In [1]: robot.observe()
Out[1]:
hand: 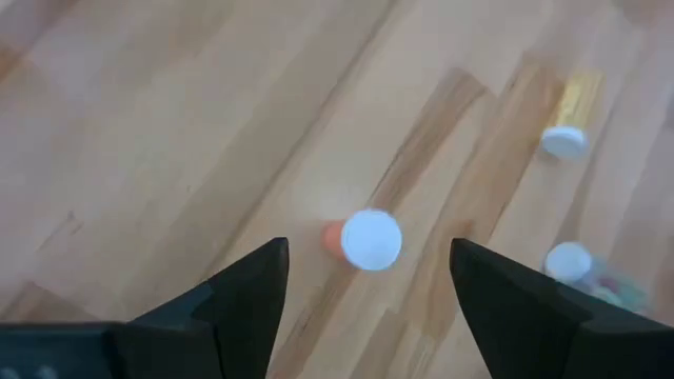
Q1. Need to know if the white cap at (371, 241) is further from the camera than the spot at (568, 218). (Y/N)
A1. N

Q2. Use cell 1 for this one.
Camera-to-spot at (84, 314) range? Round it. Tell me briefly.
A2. I'd say 0.17 m.

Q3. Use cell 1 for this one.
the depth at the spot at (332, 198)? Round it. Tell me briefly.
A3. 0.20 m or so.

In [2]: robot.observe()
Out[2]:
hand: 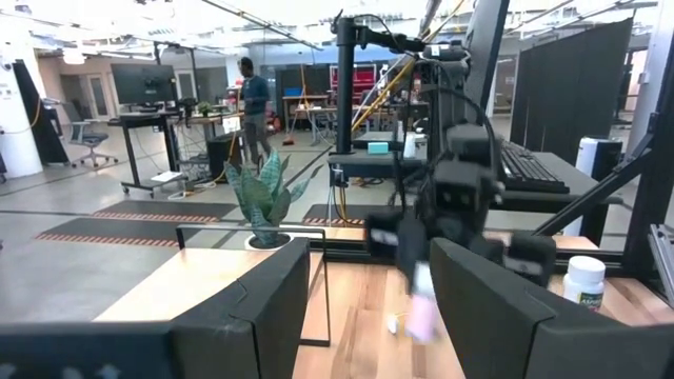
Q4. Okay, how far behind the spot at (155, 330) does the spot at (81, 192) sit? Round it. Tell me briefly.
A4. Depth difference is 4.14 m.

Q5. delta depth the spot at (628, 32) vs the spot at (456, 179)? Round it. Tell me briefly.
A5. Just about 2.48 m.

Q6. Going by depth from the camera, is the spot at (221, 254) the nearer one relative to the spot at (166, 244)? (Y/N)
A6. Y

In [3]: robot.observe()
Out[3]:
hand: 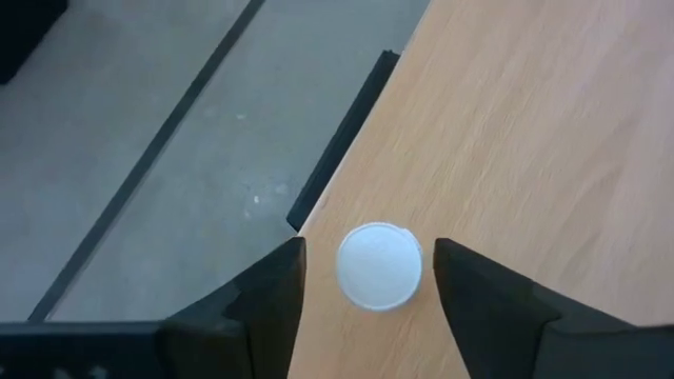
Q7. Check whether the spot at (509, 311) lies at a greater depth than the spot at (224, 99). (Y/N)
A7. N

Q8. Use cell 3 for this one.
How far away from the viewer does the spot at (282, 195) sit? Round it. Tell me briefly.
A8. It's roughly 1.25 m from the lens.

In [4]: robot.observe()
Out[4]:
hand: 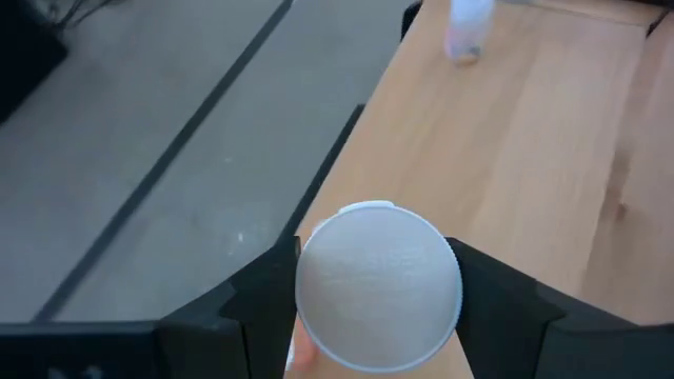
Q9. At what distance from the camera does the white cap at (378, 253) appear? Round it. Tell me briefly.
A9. The white cap at (378, 253) sits about 0.09 m away.

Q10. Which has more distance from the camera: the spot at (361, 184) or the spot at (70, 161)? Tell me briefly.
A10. The spot at (70, 161) sits farther back.

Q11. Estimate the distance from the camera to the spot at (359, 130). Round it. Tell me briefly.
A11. The spot at (359, 130) sits about 0.30 m away.

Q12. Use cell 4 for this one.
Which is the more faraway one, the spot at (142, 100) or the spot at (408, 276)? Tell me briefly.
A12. Farther: the spot at (142, 100)

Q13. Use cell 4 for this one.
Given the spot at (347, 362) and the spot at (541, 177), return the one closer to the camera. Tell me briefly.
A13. the spot at (347, 362)

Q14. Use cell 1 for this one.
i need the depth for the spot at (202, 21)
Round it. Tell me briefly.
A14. About 0.19 m from the camera.

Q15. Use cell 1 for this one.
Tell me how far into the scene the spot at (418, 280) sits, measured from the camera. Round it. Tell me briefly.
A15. 0.20 m, roughly.

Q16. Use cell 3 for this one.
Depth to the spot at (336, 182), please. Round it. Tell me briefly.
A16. Depth: 0.18 m.

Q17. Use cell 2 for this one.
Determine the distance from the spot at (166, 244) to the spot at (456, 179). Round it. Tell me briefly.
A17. Best guess: 2.89 m.

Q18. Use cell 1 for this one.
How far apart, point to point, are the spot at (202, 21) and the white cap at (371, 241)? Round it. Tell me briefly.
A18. Roughly 0.16 m.

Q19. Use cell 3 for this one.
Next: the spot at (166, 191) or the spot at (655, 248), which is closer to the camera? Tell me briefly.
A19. The spot at (655, 248) is nearer the lens.

